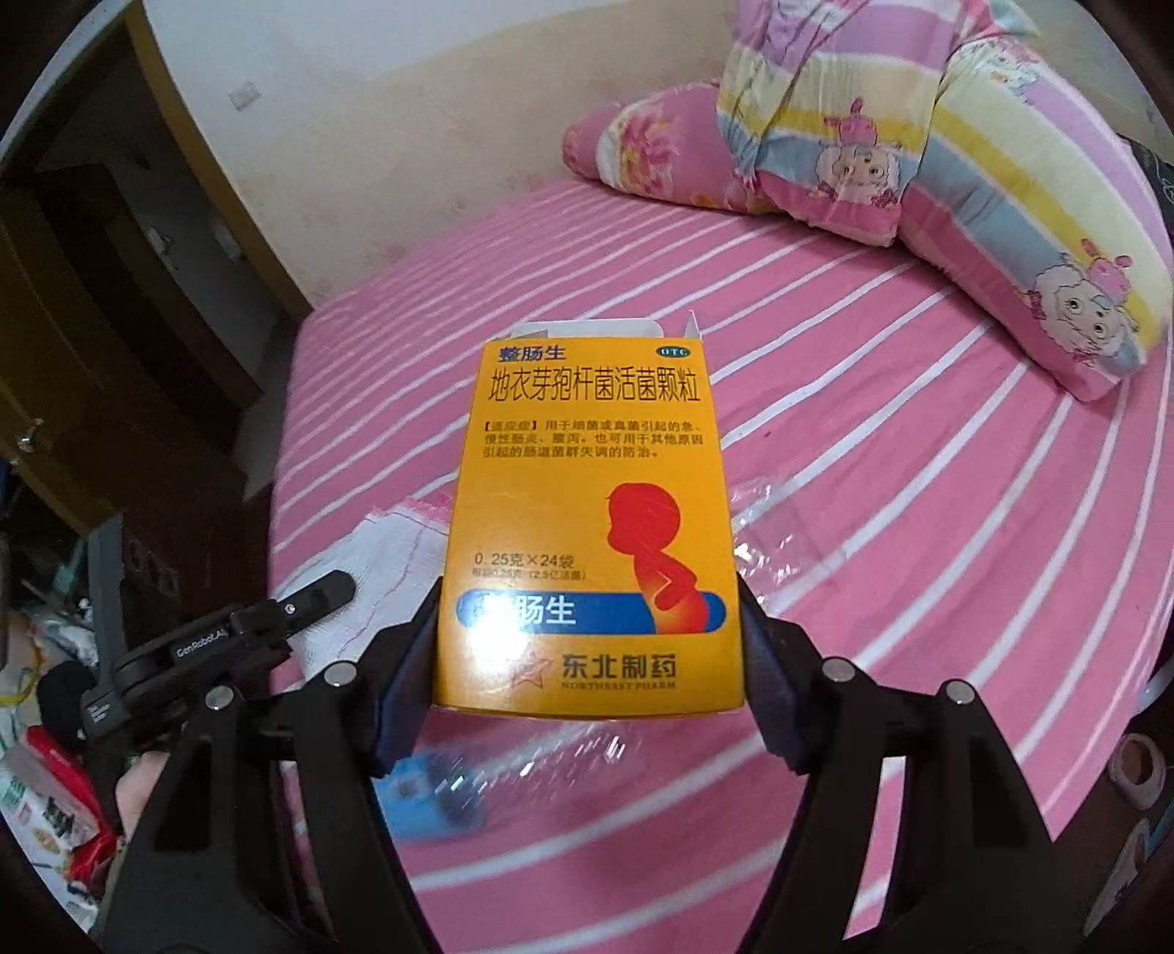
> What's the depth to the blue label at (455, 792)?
22.4 centimetres.
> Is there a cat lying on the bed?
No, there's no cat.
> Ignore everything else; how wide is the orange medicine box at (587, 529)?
6.7 centimetres.
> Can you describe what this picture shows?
A black gripper holds up a yellow-orange box with Chinese writing in front of a bed with a pink and white striped sheet and some colourful pillows.
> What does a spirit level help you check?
It helps you check whether a surface is perfectly horizontal or vertical.
